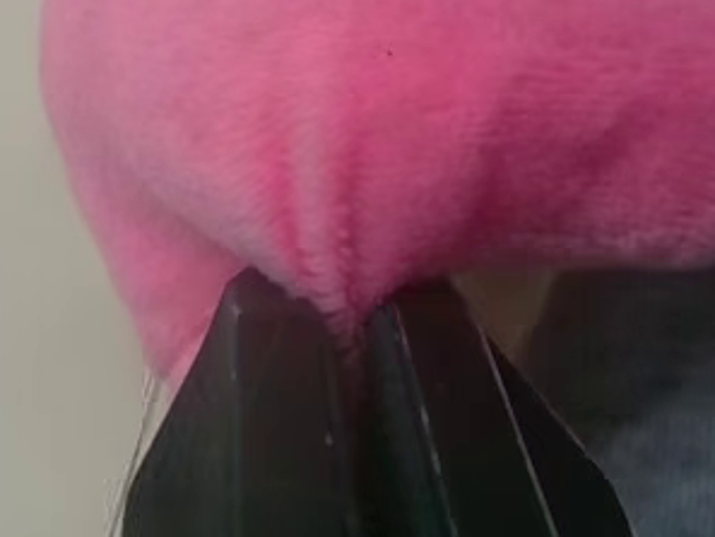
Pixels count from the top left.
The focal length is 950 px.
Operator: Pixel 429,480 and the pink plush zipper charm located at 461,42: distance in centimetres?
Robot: 3.3 cm
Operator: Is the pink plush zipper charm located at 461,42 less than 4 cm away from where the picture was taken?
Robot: No
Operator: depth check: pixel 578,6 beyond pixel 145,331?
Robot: No
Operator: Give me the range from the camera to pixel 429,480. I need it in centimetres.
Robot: 6.5 cm
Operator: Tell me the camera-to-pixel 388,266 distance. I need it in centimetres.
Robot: 7.7 cm
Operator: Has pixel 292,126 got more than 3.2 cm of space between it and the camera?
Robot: Yes
